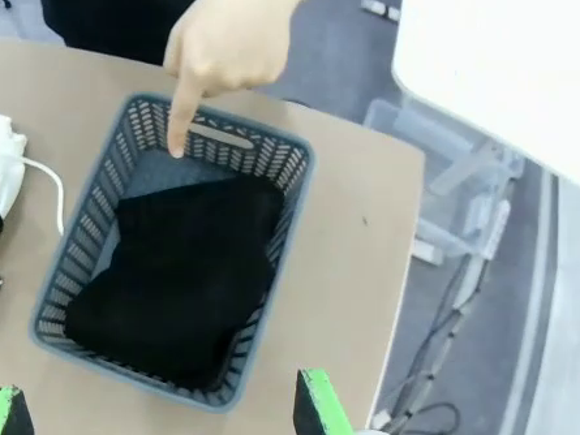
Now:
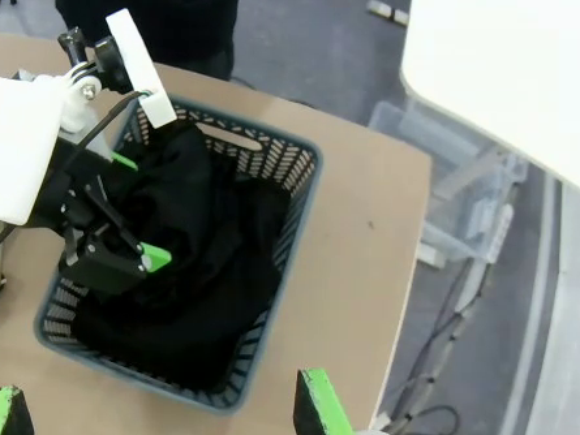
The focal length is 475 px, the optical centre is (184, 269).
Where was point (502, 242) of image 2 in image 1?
[499, 238]
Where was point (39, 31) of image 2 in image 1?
[34, 34]
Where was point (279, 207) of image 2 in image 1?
[272, 205]
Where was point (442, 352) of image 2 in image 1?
[441, 349]
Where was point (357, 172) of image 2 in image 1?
[350, 169]
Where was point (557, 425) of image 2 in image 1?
[557, 420]
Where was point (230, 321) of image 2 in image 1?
[223, 318]
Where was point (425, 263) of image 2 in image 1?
[422, 260]
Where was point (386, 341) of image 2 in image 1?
[382, 338]
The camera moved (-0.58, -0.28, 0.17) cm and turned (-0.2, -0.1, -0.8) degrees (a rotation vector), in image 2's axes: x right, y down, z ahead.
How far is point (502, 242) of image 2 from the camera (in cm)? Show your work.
Match in image 1: (499, 238)
Lens distortion: too large to triangulate
Depth by eye ≈ 150.0 cm
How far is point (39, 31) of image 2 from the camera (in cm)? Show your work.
Match in image 1: (34, 34)
Lens distortion: too large to triangulate
Depth by eye ≈ 170.9 cm
